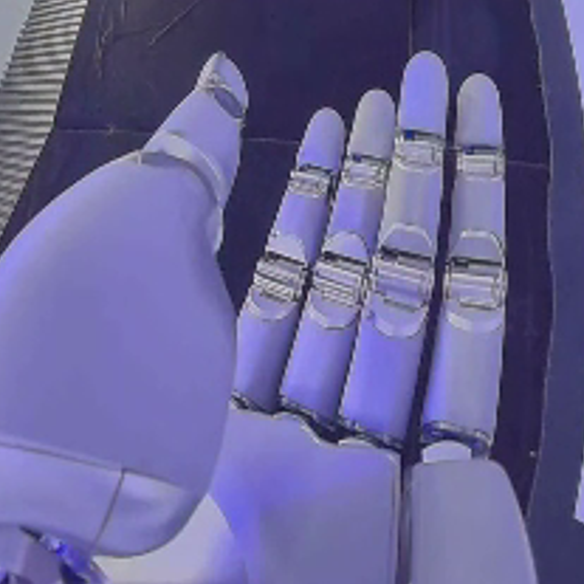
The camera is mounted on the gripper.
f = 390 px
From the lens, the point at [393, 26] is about 716 mm away.
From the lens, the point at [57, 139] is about 989 mm away.
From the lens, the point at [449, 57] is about 670 mm away.
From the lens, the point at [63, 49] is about 1077 mm away.
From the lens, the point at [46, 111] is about 1048 mm away.
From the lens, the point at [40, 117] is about 1054 mm away.
